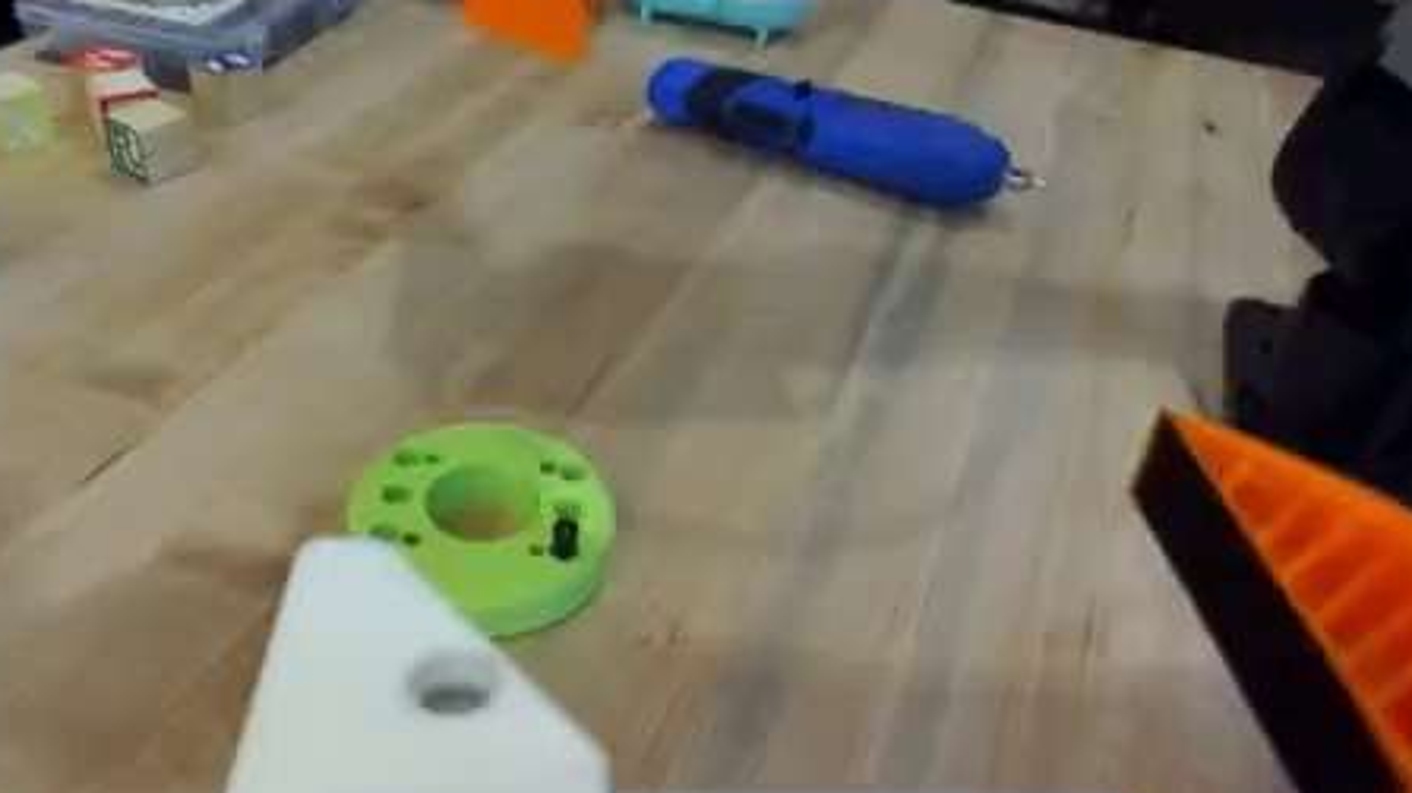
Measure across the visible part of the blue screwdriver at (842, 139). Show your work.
Real size ≈ 4.1 cm
Edges: (832, 171), (857, 96)
Apparent size = √((857 - 832)² + (171 - 96)²) = 79 px
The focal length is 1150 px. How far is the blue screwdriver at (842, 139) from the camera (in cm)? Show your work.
Depth = focal length · real size / apparent size = 1150 · 4.1 / 79 = 59.7 cm
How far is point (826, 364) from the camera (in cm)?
49.6
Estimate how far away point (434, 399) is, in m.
0.456
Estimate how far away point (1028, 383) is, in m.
0.497
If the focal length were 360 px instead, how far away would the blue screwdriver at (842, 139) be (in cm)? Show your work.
Depth = focal length · real size / apparent size = 360 · 4.1 / 79 = 18.7 cm
